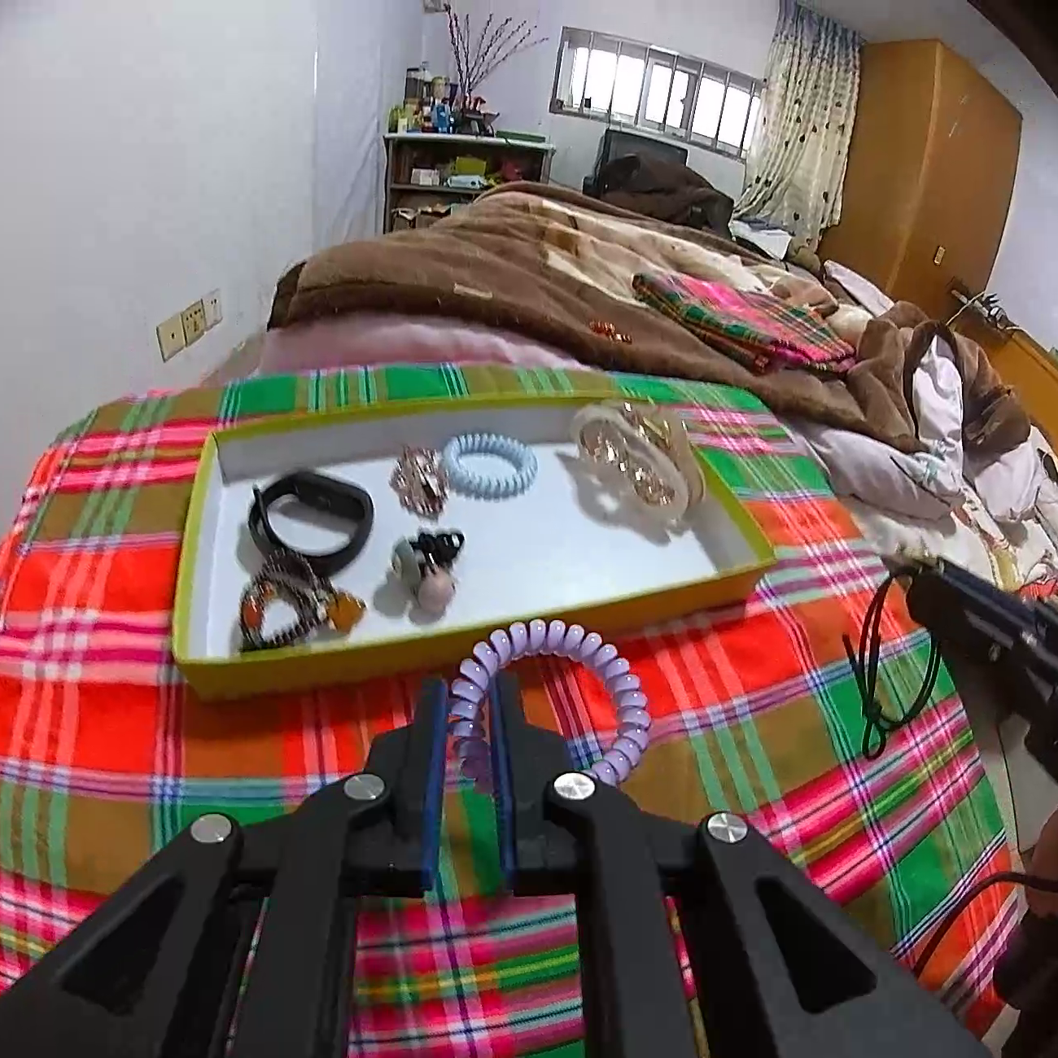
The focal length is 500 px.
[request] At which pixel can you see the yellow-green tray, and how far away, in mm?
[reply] (419, 655), 191 mm
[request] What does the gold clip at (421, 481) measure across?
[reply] 33 mm
